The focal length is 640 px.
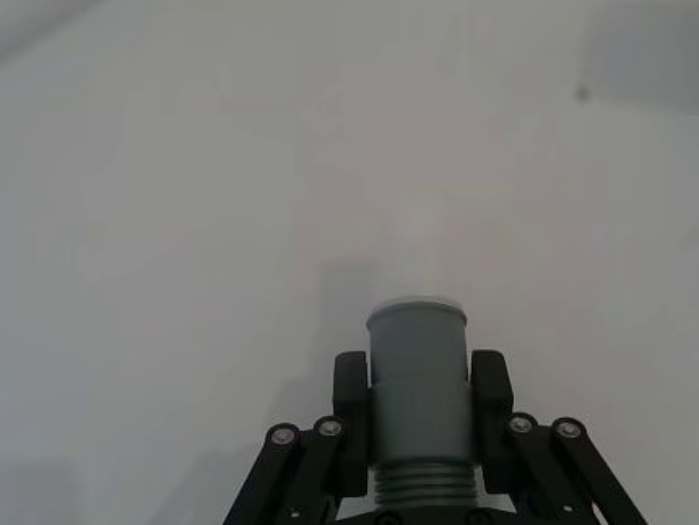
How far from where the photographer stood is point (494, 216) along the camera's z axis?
0.20m

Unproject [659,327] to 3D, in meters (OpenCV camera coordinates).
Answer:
(0.094, 0.020, 0.188)

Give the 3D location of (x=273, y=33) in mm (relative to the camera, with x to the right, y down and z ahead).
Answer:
(-28, -87, 250)

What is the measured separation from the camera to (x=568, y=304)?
191 mm

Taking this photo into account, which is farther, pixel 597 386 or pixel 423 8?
pixel 423 8

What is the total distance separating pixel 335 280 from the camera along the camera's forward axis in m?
0.21

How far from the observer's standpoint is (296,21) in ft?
0.82

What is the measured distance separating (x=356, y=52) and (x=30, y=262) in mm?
134

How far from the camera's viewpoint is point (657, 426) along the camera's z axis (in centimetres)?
17.4

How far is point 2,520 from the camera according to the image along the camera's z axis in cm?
18.3

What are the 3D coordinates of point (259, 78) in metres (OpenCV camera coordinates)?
(-0.033, -0.068, 0.242)

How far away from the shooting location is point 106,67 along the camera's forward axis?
0.25 m

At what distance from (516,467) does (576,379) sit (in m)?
0.05

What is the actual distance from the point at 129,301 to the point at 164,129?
0.213ft

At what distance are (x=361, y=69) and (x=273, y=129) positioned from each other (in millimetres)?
39

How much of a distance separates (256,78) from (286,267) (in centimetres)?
7.6

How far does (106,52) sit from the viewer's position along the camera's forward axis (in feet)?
0.82

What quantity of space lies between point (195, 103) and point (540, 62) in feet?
0.42

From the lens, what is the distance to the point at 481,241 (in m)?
0.20
